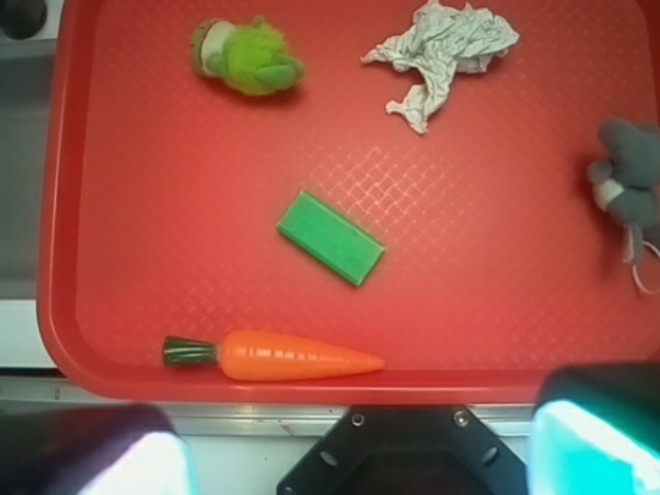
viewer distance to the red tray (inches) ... 11.8
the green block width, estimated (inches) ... 1.1
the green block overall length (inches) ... 2.4
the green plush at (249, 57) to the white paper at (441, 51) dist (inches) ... 4.5
